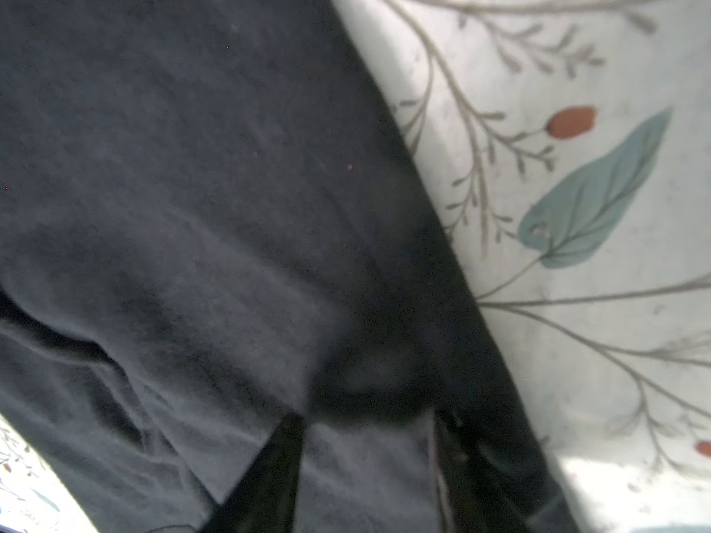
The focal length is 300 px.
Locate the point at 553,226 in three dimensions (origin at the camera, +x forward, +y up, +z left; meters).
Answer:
(0.064, 0.008, -0.044)

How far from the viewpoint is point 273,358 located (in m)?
0.098

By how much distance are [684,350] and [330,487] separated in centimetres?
11.4

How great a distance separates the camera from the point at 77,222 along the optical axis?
94 mm

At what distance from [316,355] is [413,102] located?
0.069m

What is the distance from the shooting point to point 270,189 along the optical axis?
7.4 centimetres

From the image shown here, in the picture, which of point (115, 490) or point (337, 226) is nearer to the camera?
point (337, 226)

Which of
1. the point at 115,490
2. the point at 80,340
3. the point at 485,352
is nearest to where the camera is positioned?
the point at 485,352

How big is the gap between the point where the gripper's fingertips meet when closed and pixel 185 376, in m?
0.062

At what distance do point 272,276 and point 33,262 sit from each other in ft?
0.276

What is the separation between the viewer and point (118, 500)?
0.547 feet

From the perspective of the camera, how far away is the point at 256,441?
109mm

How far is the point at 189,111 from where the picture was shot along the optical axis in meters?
0.071

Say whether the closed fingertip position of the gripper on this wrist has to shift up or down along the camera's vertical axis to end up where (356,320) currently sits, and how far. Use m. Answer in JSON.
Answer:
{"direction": "up", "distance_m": 0.034}

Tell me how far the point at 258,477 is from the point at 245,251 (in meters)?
0.051

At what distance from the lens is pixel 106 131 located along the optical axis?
3.10 inches

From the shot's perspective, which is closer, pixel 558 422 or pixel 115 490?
pixel 558 422

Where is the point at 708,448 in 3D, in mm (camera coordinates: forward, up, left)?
(73, -43, -90)

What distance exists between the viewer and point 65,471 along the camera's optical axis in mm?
165

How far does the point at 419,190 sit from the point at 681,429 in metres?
0.088

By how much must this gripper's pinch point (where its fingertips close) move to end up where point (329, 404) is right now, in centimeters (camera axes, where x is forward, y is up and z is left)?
(0.1, 0.7, 1.1)

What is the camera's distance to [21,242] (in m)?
0.101

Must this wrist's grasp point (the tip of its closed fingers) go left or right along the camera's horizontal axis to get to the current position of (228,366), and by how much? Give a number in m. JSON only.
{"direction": "left", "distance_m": 0.045}

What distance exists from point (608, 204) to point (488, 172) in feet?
0.081

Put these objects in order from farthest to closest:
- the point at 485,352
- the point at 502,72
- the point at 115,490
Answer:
1. the point at 115,490
2. the point at 485,352
3. the point at 502,72

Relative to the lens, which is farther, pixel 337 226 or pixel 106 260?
pixel 106 260

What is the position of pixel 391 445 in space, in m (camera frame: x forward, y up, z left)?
(0.096, -0.053, -0.012)
